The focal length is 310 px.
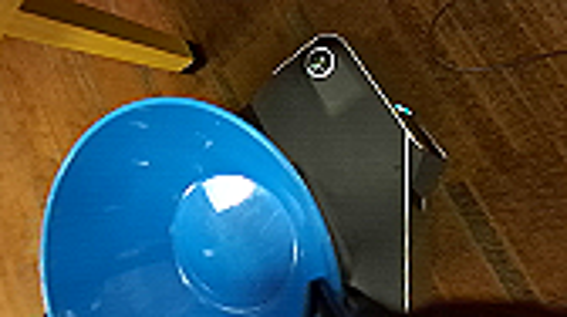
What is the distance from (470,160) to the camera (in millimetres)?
716

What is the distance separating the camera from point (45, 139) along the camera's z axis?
4.991 ft

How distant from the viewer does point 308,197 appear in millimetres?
155

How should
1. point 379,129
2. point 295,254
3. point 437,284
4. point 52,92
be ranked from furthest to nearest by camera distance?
1. point 52,92
2. point 437,284
3. point 379,129
4. point 295,254

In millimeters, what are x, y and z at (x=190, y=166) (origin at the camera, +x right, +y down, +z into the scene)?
(-60, 6, 198)

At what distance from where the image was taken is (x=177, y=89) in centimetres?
109.0

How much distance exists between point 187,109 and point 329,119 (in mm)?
420

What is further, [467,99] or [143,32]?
[143,32]

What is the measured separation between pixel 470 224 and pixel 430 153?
357 millimetres

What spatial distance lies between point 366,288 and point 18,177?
1.98 m

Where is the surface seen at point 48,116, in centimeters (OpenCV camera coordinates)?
(-114.2, -20.6, 148.6)

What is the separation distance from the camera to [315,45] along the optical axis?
570mm

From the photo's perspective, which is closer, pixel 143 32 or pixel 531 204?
pixel 531 204

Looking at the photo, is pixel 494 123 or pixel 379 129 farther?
pixel 494 123

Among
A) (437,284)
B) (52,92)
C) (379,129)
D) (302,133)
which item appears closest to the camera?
(379,129)

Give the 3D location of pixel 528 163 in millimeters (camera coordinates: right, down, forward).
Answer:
(540, 11, 670)

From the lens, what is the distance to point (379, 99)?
50.5 centimetres

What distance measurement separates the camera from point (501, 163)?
69.1 cm

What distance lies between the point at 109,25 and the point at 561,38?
0.99m

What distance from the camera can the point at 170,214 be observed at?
21.0 cm

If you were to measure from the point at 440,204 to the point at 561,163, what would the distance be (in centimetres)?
25.1

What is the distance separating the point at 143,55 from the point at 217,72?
0.24m

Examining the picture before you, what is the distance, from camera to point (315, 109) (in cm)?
56.7
